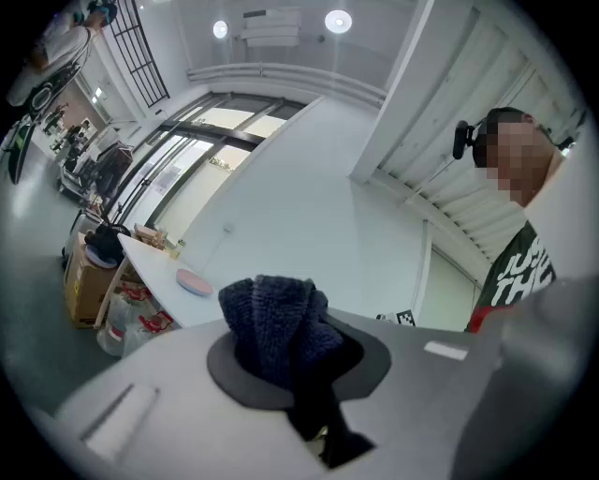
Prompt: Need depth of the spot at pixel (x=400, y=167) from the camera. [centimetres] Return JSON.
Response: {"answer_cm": 127.4}

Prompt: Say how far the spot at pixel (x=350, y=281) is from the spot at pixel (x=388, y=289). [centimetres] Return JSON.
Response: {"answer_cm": 40.7}

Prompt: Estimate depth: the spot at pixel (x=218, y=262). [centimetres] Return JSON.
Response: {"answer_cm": 112.0}

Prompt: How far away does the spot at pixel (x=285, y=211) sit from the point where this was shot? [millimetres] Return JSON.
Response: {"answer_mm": 1305}

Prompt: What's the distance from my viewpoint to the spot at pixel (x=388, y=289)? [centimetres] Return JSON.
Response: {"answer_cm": 112.5}

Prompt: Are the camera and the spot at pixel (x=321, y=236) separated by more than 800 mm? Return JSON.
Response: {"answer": true}

